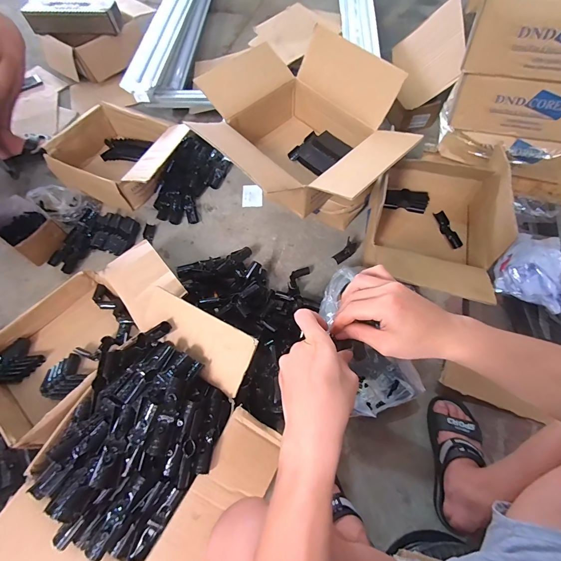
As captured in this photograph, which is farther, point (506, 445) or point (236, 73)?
point (236, 73)

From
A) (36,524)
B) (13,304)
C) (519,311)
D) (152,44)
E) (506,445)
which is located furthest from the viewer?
(152,44)

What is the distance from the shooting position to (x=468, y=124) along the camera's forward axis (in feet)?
2.58

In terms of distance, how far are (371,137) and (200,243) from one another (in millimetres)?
578

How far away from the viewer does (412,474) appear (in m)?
0.69

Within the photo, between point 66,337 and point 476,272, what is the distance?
104.3 cm

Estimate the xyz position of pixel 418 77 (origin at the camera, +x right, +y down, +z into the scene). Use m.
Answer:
(0.484, -0.713, 1.115)

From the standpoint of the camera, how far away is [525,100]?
69.3 cm

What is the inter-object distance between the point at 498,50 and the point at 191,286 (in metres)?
0.86

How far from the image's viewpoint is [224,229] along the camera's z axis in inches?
40.51

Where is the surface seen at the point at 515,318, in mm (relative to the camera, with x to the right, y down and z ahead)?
(612, 99, 827)

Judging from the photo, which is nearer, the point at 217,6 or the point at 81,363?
the point at 81,363

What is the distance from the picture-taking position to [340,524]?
56.4 centimetres

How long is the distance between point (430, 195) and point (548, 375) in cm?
74.5

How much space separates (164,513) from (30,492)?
9.32 inches

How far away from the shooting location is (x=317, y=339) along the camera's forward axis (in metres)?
0.34

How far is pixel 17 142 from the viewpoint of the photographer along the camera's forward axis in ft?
3.70

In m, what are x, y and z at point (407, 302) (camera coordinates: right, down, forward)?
(0.136, 0.024, 0.340)

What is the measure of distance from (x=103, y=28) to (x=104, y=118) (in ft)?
1.58

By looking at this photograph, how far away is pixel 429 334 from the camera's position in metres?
0.34

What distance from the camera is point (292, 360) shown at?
0.34m

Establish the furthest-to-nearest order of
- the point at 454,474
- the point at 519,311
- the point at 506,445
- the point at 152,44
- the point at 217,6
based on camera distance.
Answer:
the point at 217,6 → the point at 152,44 → the point at 519,311 → the point at 506,445 → the point at 454,474

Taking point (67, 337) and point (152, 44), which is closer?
point (67, 337)
